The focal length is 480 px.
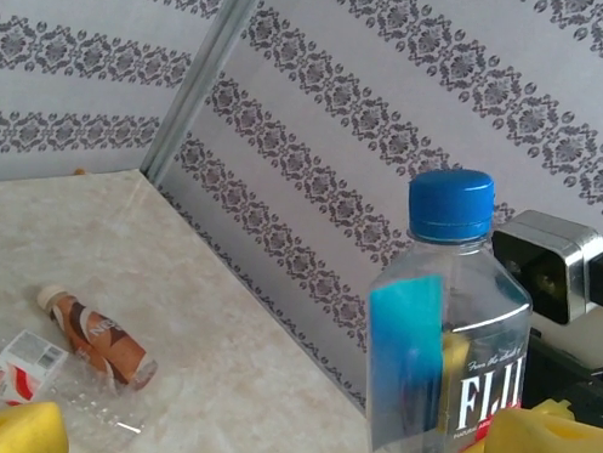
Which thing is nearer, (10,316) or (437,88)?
(10,316)

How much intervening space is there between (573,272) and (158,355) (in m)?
0.523

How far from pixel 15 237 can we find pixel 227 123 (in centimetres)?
41.2

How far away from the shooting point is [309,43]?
2.542 feet

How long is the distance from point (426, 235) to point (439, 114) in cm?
56.8

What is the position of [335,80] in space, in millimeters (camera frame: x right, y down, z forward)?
(52, -227, 766)

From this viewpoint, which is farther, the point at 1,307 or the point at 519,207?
the point at 519,207

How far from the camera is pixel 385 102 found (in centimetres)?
73.6

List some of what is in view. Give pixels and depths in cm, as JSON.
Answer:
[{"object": "Fiji bottle", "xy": [450, 362], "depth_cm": 18.5}]

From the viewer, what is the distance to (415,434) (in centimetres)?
19.7

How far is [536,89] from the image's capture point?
2.112 feet

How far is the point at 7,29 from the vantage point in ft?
1.826

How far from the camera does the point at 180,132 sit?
913mm

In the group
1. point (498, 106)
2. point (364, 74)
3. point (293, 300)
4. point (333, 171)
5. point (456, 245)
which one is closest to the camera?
point (456, 245)

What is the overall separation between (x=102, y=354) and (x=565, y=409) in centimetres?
45.0

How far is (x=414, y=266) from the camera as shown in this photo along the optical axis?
19.1 cm

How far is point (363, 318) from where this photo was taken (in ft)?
2.670

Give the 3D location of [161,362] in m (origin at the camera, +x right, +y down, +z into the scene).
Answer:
(-0.181, 0.176, 0.600)
